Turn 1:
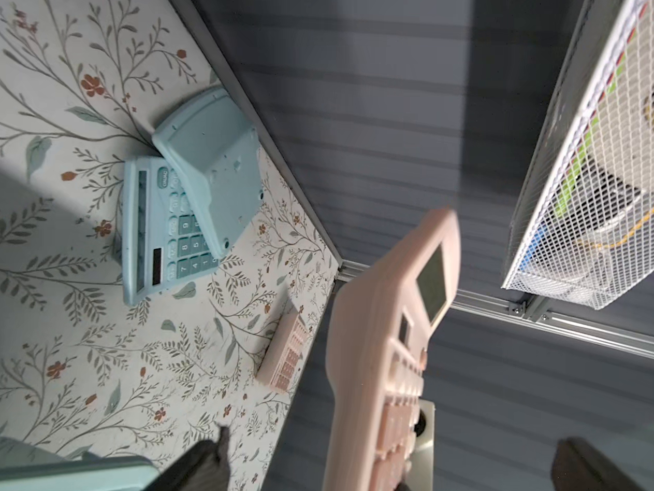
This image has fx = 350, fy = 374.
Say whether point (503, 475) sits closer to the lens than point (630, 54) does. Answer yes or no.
no

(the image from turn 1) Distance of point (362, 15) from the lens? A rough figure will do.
about 13 inches

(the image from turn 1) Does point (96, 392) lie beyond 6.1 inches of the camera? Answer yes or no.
yes

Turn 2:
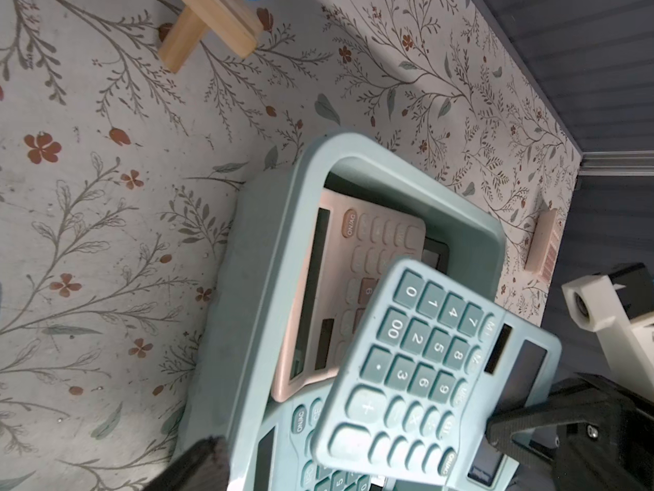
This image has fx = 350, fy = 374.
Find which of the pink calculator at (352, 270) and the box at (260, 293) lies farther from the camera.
the pink calculator

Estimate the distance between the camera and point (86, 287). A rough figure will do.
about 10 inches

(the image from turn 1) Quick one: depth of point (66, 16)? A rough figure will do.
about 11 inches

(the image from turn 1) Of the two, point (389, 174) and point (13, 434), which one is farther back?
point (389, 174)

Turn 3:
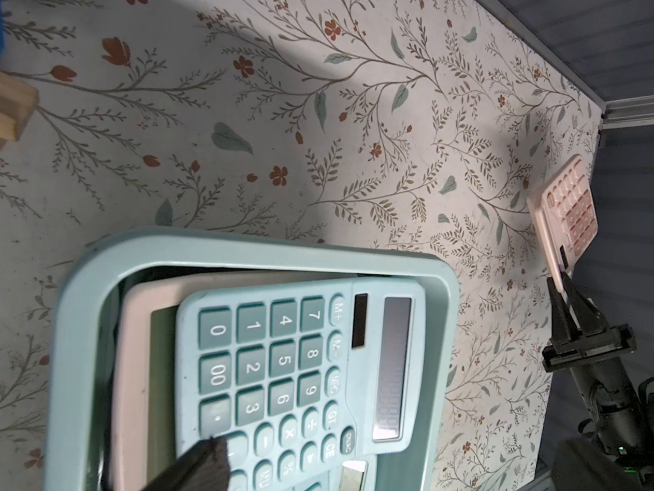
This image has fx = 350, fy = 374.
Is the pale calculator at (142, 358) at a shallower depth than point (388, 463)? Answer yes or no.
yes

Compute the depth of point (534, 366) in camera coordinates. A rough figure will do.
about 22 inches

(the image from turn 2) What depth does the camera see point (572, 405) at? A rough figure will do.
about 8 inches

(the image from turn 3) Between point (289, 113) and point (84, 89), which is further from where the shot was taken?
point (289, 113)

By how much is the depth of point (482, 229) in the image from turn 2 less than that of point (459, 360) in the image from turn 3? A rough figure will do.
8 inches

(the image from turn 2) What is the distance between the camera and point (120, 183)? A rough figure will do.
about 10 inches

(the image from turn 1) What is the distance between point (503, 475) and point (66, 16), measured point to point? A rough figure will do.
about 33 inches

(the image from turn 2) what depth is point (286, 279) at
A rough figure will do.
about 7 inches

